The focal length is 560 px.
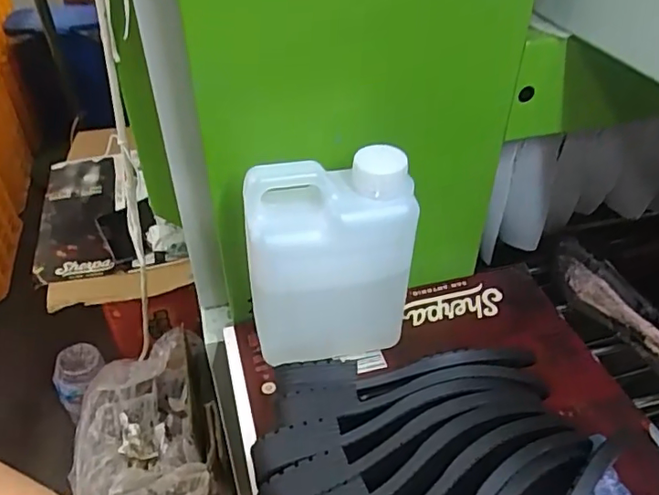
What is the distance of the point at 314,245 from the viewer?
0.411 meters

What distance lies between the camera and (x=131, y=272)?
1179 mm

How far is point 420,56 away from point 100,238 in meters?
1.016

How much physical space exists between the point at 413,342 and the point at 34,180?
89.33 inches

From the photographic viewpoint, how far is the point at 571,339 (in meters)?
0.532

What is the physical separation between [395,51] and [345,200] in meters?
0.148

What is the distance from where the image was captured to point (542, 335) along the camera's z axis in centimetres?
54.1

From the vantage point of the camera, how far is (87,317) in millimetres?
1754

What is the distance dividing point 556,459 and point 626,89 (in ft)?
1.075

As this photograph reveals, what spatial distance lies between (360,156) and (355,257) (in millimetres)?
75

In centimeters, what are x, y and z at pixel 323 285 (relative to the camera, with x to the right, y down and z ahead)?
(-0.5, 2.9, 42.8)

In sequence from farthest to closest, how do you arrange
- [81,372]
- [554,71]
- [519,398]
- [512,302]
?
1. [81,372]
2. [512,302]
3. [554,71]
4. [519,398]

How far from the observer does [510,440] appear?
0.366 m

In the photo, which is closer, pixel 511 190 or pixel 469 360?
pixel 469 360

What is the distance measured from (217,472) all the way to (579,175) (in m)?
0.773

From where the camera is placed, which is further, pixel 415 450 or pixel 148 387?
pixel 148 387

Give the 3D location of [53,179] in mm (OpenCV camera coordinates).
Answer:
(-736, -181, 1491)

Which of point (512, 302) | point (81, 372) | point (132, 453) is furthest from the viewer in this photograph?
point (81, 372)

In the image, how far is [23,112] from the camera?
2446 mm

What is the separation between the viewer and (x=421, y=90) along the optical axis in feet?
1.700

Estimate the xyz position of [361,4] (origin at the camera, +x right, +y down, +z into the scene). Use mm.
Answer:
(23, -173, 397)

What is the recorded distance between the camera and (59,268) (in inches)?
46.65

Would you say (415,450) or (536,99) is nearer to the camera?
(415,450)
